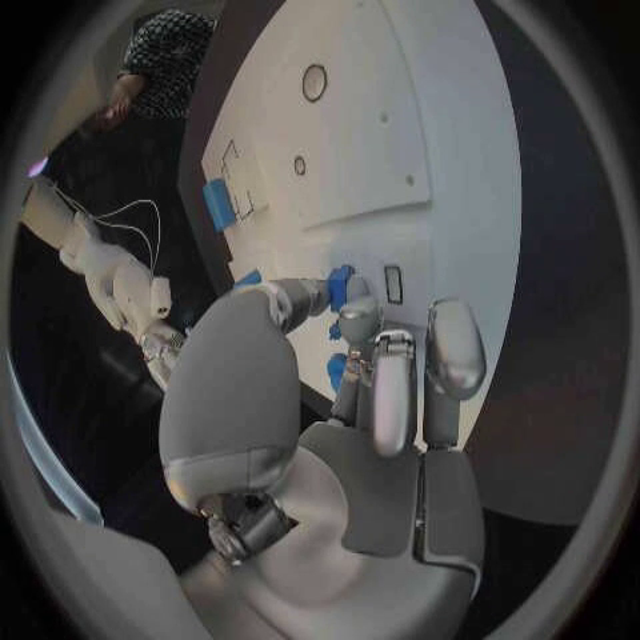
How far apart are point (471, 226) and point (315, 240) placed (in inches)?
4.72

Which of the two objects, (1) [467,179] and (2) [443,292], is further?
(2) [443,292]

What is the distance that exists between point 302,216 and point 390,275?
8.2 cm

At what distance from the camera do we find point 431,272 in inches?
3.93

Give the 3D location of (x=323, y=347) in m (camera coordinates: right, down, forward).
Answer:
(0.000, 0.029, 0.241)

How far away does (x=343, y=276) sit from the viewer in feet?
0.421

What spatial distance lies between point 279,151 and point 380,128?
9.1 centimetres

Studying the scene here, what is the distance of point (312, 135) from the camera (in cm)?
10.1

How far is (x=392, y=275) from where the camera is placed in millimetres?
117

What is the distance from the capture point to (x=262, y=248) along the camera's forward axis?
221 mm

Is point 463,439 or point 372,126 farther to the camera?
point 463,439

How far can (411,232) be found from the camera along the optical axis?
3.84 inches

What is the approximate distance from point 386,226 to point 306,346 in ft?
0.648

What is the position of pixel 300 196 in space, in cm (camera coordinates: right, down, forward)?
(-1.9, -8.1, 13.5)

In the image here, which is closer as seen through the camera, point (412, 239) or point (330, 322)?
point (412, 239)

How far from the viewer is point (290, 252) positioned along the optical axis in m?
0.186

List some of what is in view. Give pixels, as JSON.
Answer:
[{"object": "board", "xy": [440, 134]}]

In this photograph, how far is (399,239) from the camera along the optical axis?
0.103 meters
